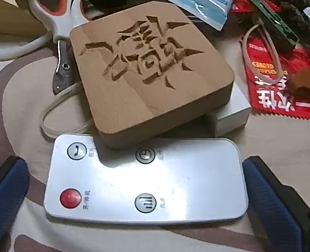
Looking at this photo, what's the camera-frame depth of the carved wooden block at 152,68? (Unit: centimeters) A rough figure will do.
10 centimeters.
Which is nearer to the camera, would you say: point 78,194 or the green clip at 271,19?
Point 78,194 is nearer.
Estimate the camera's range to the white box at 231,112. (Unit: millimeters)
Estimated at 108 millimeters.
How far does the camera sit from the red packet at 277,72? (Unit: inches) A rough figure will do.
I'd estimate 5 inches.
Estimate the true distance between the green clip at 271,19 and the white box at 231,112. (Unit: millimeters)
I get 89 millimeters.
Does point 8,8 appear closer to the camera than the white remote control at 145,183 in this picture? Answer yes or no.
No.
